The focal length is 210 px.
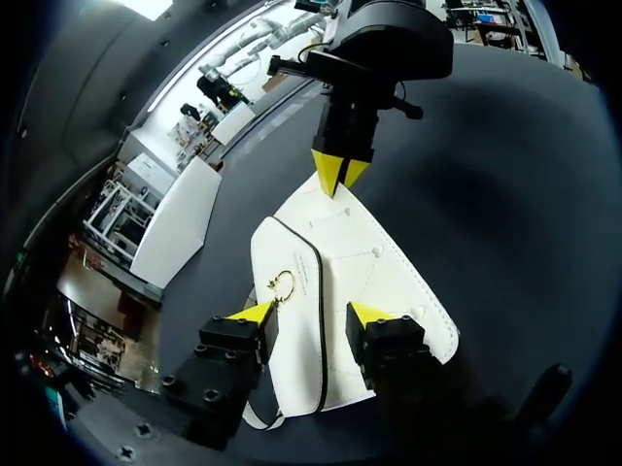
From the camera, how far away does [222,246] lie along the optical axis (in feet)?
1.376

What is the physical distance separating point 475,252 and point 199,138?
5.965 metres

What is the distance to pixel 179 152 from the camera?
455.8cm

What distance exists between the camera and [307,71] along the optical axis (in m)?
0.120

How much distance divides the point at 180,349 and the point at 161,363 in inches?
5.55

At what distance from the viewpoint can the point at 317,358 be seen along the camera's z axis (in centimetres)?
11.1

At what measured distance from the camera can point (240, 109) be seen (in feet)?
4.273

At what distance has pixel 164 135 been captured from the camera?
410.0cm

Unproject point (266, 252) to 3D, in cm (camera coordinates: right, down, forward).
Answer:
(-4.4, 2.1, 20.2)

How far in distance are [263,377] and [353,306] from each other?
16.6 centimetres

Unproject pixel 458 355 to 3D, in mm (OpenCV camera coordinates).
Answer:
(109, 92, 101)

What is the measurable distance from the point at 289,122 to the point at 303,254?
622mm

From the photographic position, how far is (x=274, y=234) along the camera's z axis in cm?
20.8

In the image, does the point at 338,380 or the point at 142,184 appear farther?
the point at 142,184

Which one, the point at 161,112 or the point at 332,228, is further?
the point at 161,112

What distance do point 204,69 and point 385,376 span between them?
1.908 meters

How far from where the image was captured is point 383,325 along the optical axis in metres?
0.079

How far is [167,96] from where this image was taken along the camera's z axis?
3498 millimetres

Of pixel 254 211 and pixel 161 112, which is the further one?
pixel 161 112

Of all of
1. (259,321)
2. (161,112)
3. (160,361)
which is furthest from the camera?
(161,112)

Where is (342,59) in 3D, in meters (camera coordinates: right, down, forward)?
(0.024, -0.128, 0.112)

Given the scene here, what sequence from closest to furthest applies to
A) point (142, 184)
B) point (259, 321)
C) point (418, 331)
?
1. point (418, 331)
2. point (259, 321)
3. point (142, 184)

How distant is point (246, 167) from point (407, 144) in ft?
1.705
